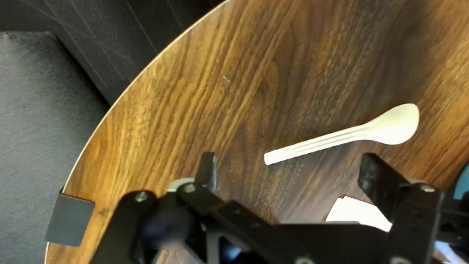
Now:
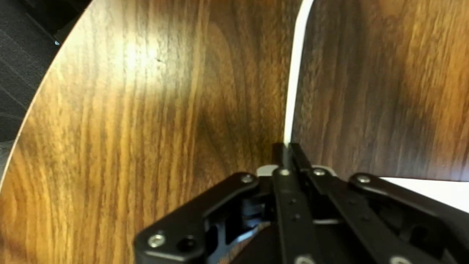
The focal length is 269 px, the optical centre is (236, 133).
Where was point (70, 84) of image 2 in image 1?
[159, 79]
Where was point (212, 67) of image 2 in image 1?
[261, 93]
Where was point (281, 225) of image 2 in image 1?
on the gripper
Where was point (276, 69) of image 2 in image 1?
[306, 106]
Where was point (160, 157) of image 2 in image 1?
[203, 145]
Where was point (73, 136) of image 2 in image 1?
[149, 115]
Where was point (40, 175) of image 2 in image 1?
[121, 134]
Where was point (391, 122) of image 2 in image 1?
hidden
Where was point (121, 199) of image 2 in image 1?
[168, 164]
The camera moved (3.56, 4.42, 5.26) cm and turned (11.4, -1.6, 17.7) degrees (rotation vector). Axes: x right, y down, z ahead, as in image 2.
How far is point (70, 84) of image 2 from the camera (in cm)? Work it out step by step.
Match in image 1: (159, 79)
Lens distortion: small
With the camera's turn undone = (159, 79) rotated by (-11.4, 1.6, -17.7) degrees = (163, 157)
Parallax in x = 163 - 70 = 93 px
Pixels from centre = 163 - 236 = -73 px
Depth = (focal length * move right - pixels from centre * move ahead) / parallax = (269 * 3.56 - (-73) * 5.26) / 93 = (957.64 - (-383.98)) / 93 = 1341.62 / 93 = 14.4 cm
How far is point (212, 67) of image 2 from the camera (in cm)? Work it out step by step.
Match in image 1: (261, 93)
Lens distortion: small
With the camera's turn undone = (261, 93) rotated by (-11.4, 1.6, -17.7) degrees = (263, 139)
Parallax in y = 139 - 67 = 72 px
Pixels from centre = 139 - 133 = 6 px
Depth = (focal length * move down - pixels from centre * move ahead) / parallax = (269 * 4.42 - 6 * 5.26) / 72 = (1188.98 - 31.56) / 72 = 1157.42 / 72 = 16.1 cm
